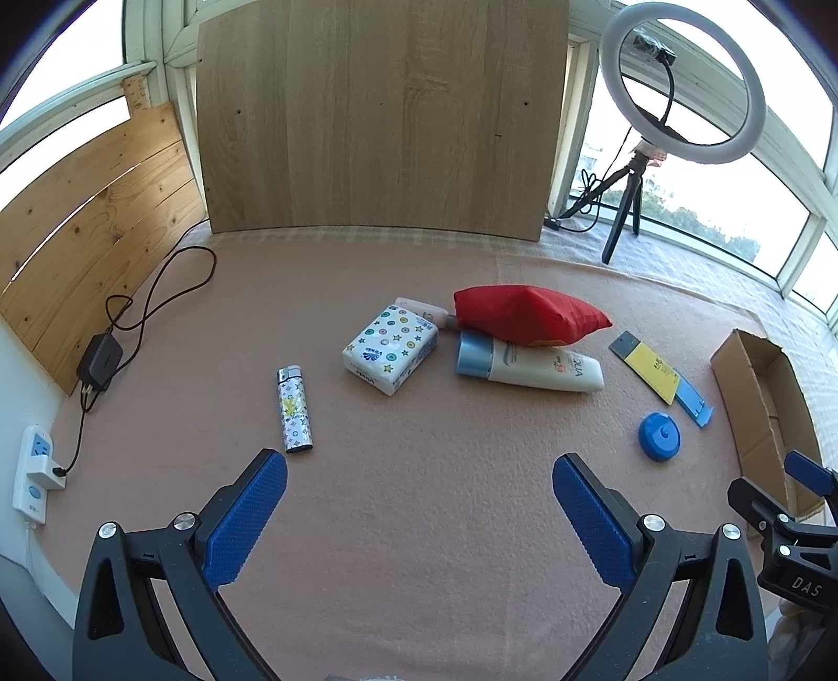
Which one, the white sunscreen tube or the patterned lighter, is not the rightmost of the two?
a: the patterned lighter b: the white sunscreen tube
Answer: a
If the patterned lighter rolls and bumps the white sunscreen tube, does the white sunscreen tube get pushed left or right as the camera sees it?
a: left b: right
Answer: b
